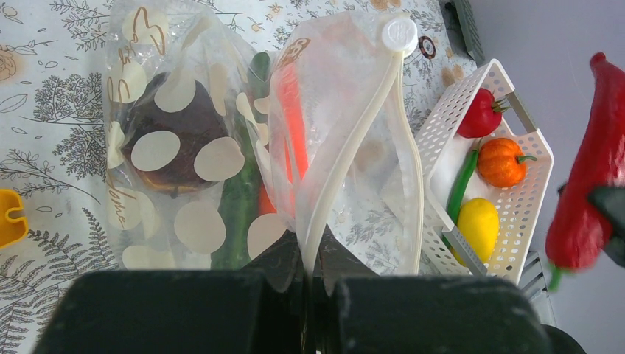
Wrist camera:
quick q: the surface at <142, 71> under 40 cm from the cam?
yes
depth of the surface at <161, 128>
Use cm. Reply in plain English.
25.7 cm from the camera.
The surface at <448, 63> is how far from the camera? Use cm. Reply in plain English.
I'd estimate 55.6 cm.
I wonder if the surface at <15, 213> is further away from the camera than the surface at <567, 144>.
no
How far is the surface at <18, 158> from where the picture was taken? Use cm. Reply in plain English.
Its depth is about 22.4 cm.
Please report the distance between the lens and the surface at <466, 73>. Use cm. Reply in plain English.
It's roughly 58.5 cm from the lens.
